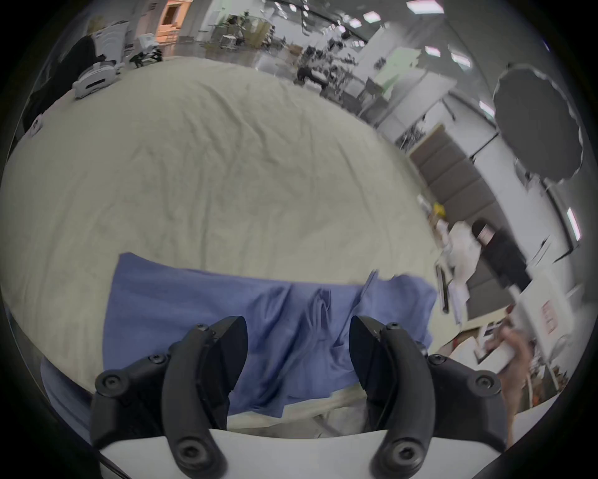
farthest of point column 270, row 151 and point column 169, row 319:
point column 270, row 151
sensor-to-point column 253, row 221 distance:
0.217 m
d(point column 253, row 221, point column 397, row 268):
0.299 m
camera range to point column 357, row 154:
0.499 m
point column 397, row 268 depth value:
0.333 m
